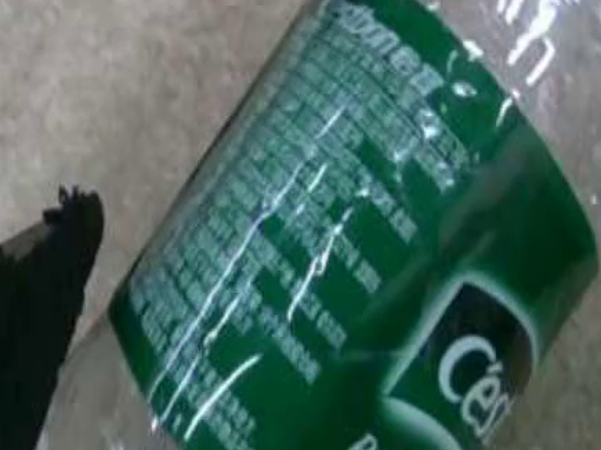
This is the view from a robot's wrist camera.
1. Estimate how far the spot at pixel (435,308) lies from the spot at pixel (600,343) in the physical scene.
Estimated: 5.8 cm.
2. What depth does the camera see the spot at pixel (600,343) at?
It's roughly 12.7 cm from the lens.
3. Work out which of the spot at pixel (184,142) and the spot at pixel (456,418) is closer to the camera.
Looks like the spot at pixel (456,418).
